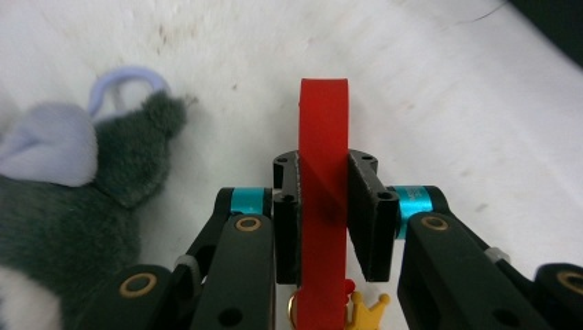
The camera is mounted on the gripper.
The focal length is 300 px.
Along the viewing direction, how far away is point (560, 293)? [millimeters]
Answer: Estimated at 52 millimeters.
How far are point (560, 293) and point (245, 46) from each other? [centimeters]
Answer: 12.3 centimeters
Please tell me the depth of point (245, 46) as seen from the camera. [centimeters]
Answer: Its depth is about 12.6 centimeters.
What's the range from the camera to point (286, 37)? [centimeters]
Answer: Maybe 12.6 centimeters.
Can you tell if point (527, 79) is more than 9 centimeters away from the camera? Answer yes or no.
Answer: Yes
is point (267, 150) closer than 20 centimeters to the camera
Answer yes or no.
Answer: Yes
